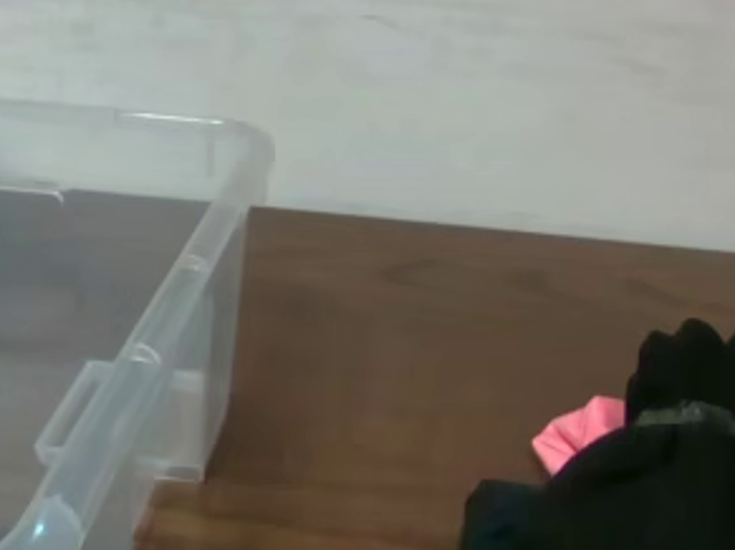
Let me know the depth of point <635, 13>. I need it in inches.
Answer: Roughly 22.2 inches.
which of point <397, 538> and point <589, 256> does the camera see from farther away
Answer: Farther: point <589, 256>
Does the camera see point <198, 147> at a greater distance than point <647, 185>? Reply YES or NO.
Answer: NO
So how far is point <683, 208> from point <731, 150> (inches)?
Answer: I get 2.0 inches.
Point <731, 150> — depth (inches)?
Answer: Around 23.6 inches.
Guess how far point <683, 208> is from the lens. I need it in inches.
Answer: That's 24.5 inches.
